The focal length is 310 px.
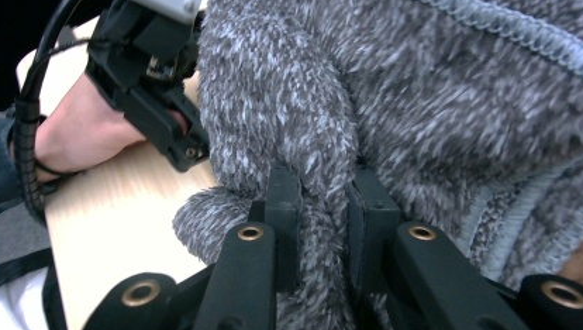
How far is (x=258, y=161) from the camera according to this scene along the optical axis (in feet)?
0.370

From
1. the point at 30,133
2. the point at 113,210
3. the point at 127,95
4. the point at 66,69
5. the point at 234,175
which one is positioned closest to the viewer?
the point at 234,175

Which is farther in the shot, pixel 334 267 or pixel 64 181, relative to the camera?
pixel 64 181

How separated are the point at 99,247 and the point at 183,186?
0.245 feet

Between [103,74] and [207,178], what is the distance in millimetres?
99

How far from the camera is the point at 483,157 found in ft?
0.281

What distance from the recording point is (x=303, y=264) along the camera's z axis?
8.9cm

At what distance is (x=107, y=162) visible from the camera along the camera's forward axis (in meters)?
0.262

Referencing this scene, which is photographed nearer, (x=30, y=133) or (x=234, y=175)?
(x=234, y=175)

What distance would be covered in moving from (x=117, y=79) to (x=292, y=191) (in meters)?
0.140

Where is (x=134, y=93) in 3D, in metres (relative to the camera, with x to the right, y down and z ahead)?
(-0.091, -0.041, 0.176)

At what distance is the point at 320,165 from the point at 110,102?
150 millimetres

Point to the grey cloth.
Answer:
(444, 116)

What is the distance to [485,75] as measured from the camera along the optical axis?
85mm

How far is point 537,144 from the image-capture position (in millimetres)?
90

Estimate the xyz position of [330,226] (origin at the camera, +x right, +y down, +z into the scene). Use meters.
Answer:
(0.012, 0.019, 0.093)

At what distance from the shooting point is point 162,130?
18.1cm

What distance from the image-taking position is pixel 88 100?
0.192 m
